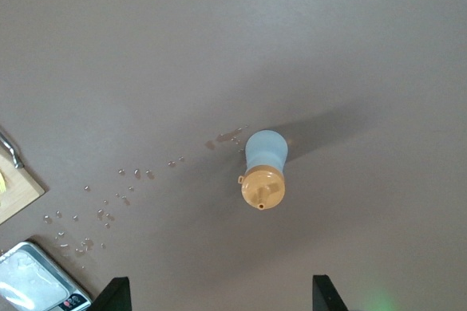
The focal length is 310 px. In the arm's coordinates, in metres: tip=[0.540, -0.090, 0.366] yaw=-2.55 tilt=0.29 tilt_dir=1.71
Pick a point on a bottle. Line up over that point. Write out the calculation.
Bottle: at (264, 171)
Where the gripper would land: (263, 121)
Error right in the image ≈ 0.011 m
Error up in the image ≈ -0.024 m
Image right, in the arm's axes = (cos(yaw), sin(yaw)) = (cos(-2.55), sin(-2.55)) = (-0.830, -0.558)
Image up, in the arm's axes = (-sin(yaw), cos(yaw)) = (0.558, -0.830)
Move = error right * image right + error up * image up = 0.011 * (-0.830, -0.558) + (-0.024) * (0.558, -0.830) = (-0.023, 0.014) m
New position = tip + move = (0.540, -0.090) + (-0.023, 0.014) = (0.517, -0.076) m
Distance to move = sqrt((-0.023)^2 + 0.014^2) = 0.027 m
Lined up to begin with (within 0.02 m)? 0.027 >= 0.02, so no
